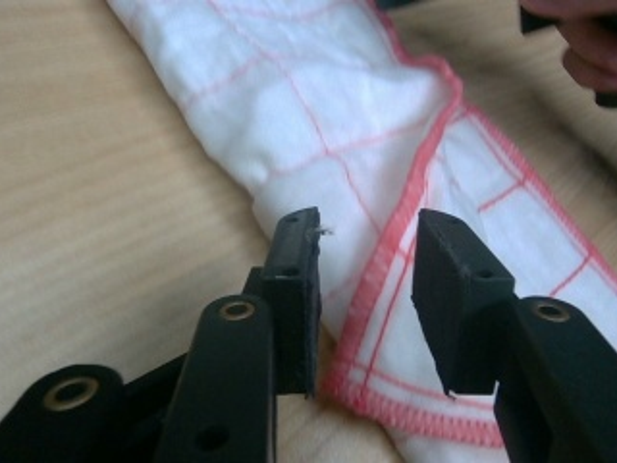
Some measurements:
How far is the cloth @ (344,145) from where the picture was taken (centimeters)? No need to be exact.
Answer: 17 cm
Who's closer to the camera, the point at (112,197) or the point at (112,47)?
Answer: the point at (112,197)
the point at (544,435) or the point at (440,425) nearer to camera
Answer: the point at (544,435)
